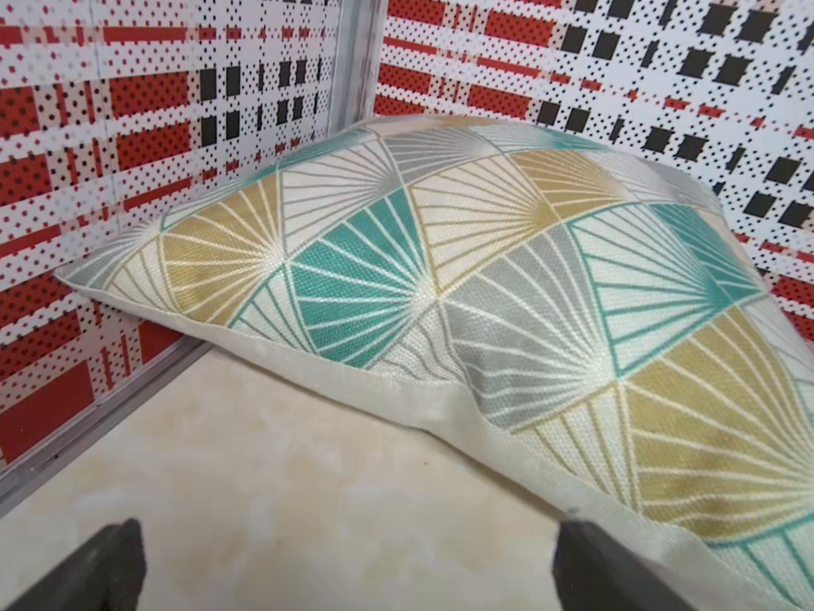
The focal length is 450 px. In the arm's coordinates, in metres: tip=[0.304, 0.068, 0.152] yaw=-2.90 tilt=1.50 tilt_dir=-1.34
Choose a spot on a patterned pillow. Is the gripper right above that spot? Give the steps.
Patterned pillow: at (500, 282)
Where the gripper would land: below the picture
Gap right in the picture ≈ 0.068 m
Gap up in the picture ≈ 0.114 m
Picture right, in the arm's axes = (cos(yaw), sin(yaw)) = (cos(-2.90), sin(-2.90)) = (-0.971, -0.239)
Picture up, in the arm's axes = (-sin(yaw), cos(yaw)) = (0.239, -0.971)
Move = gap right × picture right + gap up × picture up = 0.068 × (-0.971, -0.239) + 0.114 × (0.239, -0.971) = (-0.039, -0.127) m
Goal = tip + move = (0.304, 0.068) + (-0.039, -0.127) = (0.265, -0.059) m
Distance to move = √((-0.039)² + (-0.127)²) = 0.133 m
Lined up (within 0.02 m)? 0.133 ≥ 0.02, so no
